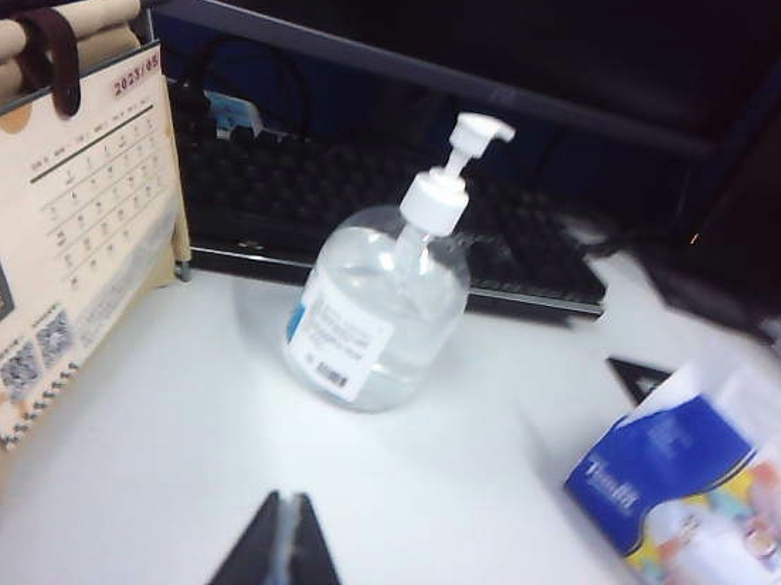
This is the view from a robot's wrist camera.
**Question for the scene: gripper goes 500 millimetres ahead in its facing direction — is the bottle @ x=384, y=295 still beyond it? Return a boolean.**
False

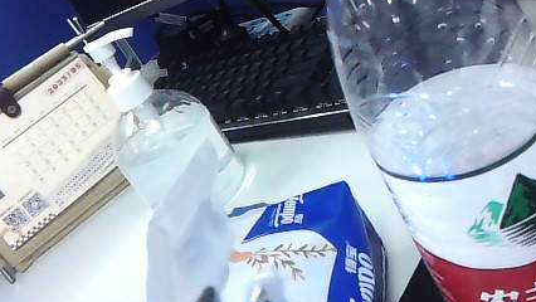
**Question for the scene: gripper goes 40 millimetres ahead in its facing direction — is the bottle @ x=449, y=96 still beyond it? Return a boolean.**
True

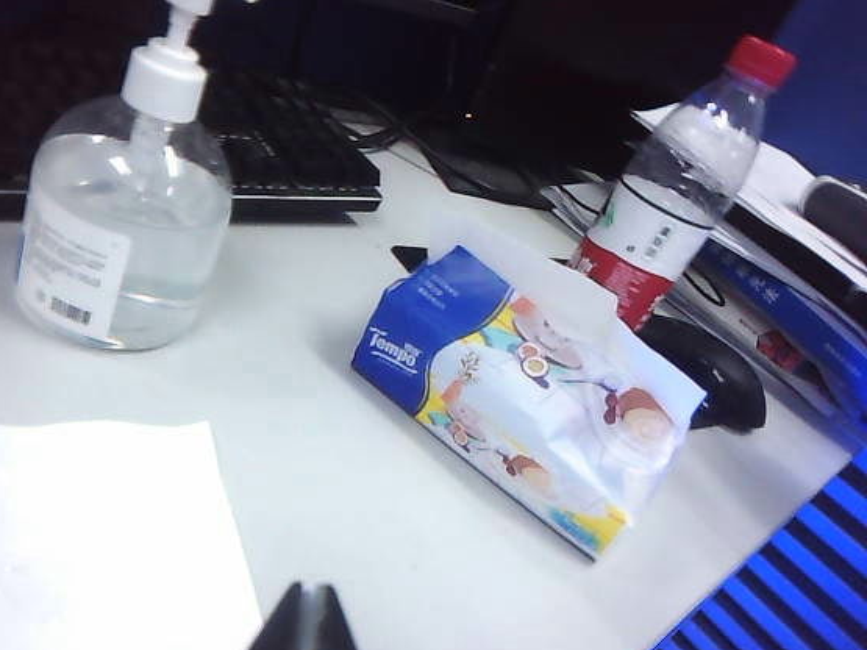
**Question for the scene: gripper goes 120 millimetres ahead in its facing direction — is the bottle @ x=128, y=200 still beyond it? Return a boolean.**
True

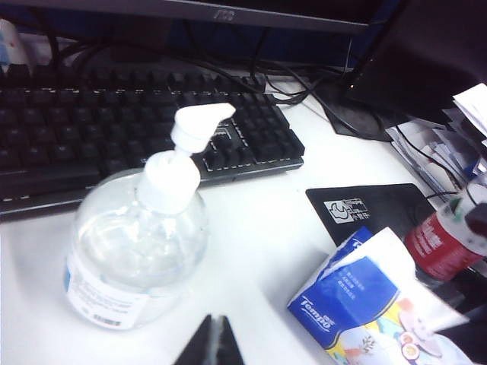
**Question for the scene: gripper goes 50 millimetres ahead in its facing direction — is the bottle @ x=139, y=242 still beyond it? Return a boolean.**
True

